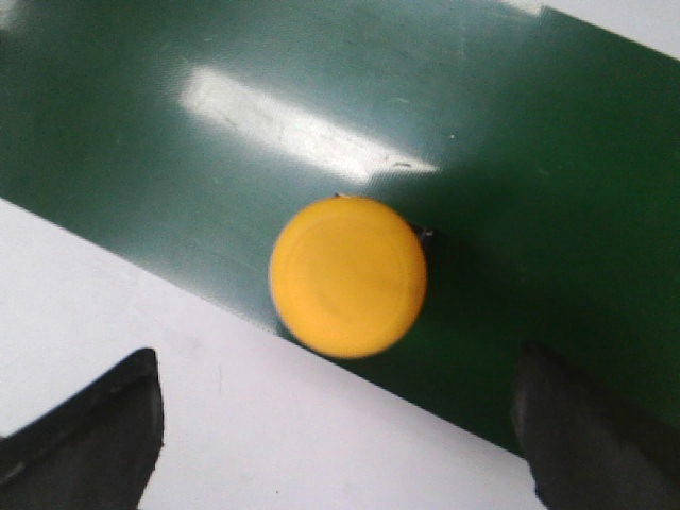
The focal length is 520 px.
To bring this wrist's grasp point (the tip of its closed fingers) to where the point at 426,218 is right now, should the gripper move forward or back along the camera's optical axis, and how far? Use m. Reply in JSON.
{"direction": "forward", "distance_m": 0.073}

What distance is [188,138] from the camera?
201 mm

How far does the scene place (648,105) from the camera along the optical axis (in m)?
0.174

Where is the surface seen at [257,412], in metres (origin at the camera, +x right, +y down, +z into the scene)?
(-0.042, 0.091, 0.281)

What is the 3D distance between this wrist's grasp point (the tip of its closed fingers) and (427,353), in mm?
84

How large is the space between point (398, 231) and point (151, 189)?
0.126 metres

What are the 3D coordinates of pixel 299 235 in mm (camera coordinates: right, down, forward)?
(-9, -2, 118)

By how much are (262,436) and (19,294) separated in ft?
0.513

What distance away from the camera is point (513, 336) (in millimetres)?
188

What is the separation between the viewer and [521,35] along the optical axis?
0.587 feet

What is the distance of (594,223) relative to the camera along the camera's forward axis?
7.10 inches

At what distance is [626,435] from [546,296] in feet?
0.370

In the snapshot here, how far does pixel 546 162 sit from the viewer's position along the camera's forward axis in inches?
7.13

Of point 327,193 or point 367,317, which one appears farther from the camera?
point 327,193

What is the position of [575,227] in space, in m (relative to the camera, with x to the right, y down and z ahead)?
(0.082, -0.005, 0.181)

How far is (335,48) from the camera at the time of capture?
18.9cm

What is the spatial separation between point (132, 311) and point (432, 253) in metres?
0.178

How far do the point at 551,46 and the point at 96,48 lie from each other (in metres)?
0.168

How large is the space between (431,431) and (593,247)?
134 mm

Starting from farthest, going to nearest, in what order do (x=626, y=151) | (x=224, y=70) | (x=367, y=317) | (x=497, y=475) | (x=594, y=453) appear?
(x=497, y=475)
(x=224, y=70)
(x=626, y=151)
(x=367, y=317)
(x=594, y=453)

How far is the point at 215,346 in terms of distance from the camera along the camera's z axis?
0.281 metres

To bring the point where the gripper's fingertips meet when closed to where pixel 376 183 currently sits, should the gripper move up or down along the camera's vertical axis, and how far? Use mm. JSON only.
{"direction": "up", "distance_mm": 54}

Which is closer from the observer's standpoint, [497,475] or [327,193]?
[327,193]

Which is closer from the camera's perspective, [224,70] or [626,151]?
[626,151]

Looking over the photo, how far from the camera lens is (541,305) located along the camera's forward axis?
186mm

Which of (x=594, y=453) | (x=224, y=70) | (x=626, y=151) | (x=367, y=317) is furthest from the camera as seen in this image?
(x=224, y=70)

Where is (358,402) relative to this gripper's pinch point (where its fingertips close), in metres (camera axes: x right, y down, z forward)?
(0.008, 0.051, 0.155)
